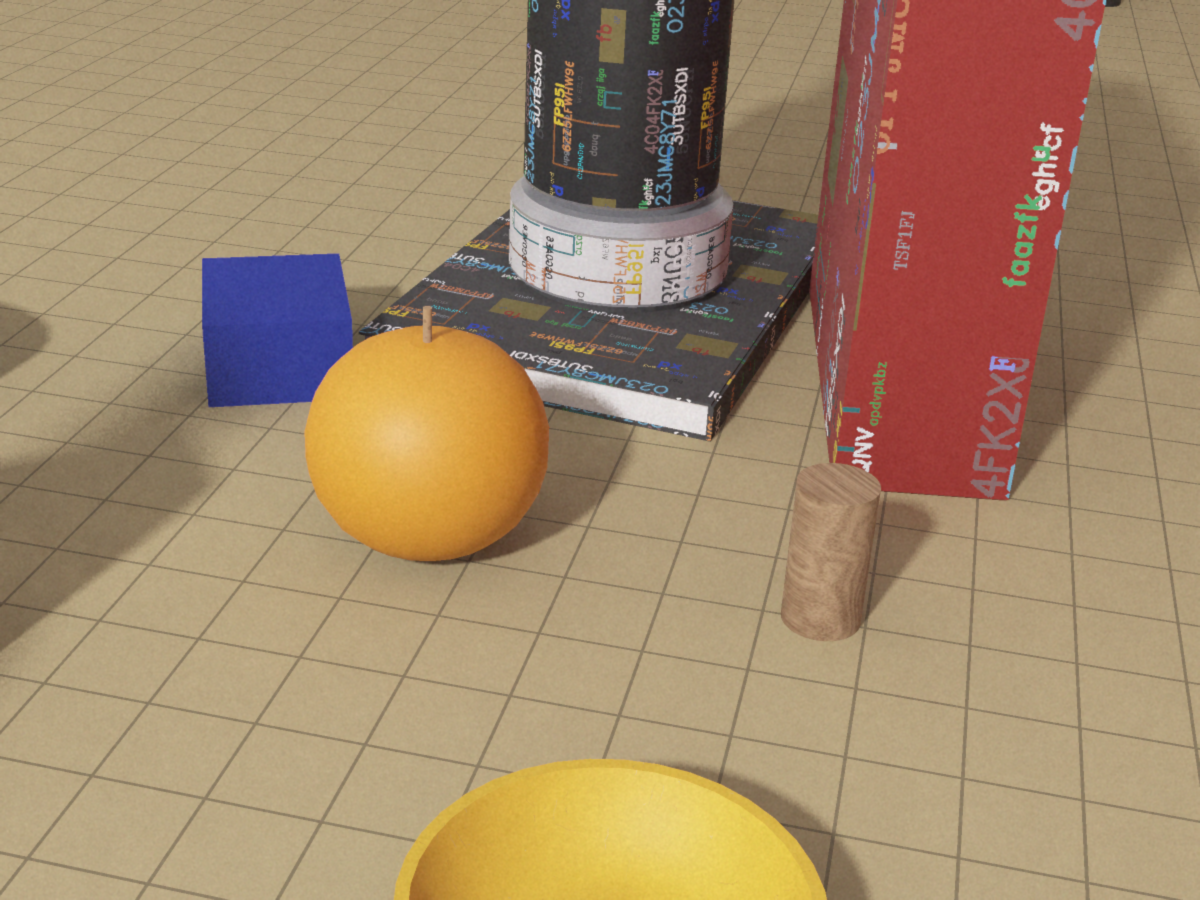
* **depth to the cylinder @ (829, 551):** 43.3 centimeters
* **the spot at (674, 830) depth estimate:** 36.0 centimeters
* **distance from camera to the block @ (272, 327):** 54.0 centimeters
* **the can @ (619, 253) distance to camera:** 58.4 centimeters
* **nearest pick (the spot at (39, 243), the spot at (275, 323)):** the spot at (275, 323)
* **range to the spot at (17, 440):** 52.4 centimeters
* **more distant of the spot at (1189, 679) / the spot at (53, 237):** the spot at (53, 237)
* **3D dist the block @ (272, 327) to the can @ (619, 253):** 12.8 centimeters
